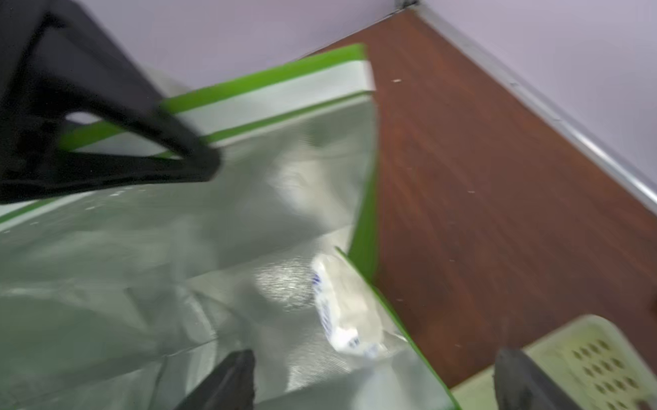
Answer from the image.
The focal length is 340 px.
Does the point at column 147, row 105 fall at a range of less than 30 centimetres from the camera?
Yep.
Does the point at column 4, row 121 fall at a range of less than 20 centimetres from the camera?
Yep.
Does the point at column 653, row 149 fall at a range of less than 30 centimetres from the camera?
Nope.
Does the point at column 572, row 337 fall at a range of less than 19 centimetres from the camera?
Nope.
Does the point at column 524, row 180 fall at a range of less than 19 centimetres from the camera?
Nope.
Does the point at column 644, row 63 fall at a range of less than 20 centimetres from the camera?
Nope.
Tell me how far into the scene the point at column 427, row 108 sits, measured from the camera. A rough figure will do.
Around 54 centimetres.
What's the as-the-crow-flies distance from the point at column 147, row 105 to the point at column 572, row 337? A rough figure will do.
Around 37 centimetres.
